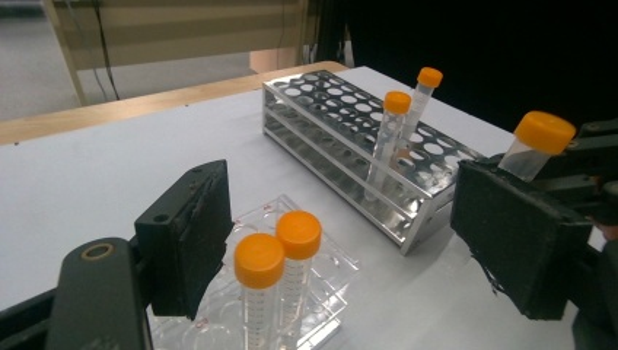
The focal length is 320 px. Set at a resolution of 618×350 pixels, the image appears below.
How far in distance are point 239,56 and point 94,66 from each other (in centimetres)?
137.4

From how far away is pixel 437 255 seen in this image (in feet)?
0.960

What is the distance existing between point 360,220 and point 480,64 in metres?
1.025

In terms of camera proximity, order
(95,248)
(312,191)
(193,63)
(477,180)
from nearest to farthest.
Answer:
(95,248) < (477,180) < (312,191) < (193,63)

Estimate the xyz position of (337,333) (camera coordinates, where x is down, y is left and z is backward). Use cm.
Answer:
(11.5, -2.1, -22.9)

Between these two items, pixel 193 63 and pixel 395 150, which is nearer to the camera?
pixel 395 150

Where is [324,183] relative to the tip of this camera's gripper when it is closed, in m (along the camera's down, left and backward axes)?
(0.007, -0.007, -0.246)

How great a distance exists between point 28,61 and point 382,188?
288.0 centimetres

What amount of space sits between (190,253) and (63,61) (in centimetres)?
288.2

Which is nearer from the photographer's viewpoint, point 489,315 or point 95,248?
point 95,248

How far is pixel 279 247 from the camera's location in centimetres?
13.1

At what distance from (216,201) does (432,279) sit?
0.243m

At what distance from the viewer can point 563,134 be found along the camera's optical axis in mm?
135

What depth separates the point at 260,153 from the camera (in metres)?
0.393

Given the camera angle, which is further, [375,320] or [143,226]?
[375,320]

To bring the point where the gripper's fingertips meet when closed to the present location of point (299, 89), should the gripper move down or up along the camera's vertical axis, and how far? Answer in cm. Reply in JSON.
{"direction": "up", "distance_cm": 10.4}

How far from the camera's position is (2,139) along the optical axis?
0.390 meters

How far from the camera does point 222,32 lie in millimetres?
1604

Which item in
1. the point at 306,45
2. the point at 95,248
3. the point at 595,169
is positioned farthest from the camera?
the point at 306,45

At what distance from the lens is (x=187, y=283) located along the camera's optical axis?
0.070m

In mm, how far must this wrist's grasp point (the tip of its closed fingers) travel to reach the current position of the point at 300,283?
70

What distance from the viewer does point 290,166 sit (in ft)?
1.239

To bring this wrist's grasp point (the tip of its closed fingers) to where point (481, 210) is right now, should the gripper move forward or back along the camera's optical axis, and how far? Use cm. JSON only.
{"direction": "back", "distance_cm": 2.5}

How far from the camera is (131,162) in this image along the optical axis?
0.353 m

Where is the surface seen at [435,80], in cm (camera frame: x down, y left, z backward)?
(-8.9, -12.0, -29.9)

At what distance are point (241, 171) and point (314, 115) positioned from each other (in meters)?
0.105

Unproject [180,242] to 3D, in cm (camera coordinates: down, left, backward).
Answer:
(1.4, 2.7, -6.7)
